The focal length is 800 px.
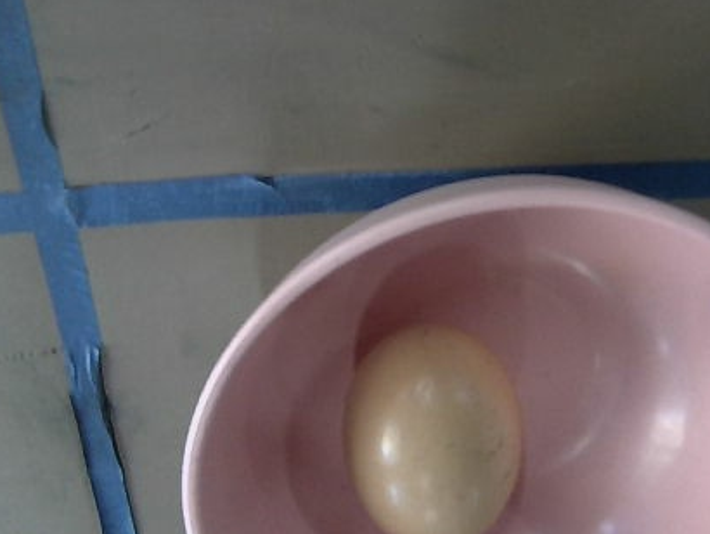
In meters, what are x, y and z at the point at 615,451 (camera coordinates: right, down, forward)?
(0.067, 0.048, 0.202)

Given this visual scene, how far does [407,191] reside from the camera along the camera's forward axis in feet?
0.62

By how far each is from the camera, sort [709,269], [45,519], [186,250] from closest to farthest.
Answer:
[709,269], [186,250], [45,519]

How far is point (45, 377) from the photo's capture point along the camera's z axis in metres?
0.21

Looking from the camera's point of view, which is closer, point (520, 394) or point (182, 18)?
point (182, 18)

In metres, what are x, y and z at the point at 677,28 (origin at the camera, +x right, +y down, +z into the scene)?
(0.072, -0.054, 0.174)

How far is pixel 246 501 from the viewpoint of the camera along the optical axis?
0.569 ft

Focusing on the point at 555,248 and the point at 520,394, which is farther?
the point at 520,394

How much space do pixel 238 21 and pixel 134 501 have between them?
0.13 m

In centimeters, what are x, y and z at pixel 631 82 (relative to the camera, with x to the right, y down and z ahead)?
(6.3, -4.2, 17.9)

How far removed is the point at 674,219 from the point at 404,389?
2.87 inches

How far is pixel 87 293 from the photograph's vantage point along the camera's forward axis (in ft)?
0.67

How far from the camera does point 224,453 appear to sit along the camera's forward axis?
163 mm

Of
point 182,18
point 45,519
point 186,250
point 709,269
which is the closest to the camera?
point 709,269

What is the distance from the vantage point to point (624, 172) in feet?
0.62

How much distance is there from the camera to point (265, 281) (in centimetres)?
19.9

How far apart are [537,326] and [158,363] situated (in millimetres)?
97

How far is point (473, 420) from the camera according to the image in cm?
17.8

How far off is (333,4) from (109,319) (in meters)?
0.10

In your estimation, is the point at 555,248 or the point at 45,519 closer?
the point at 555,248

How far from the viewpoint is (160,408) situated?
21.6cm

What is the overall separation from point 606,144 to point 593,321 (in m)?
0.04
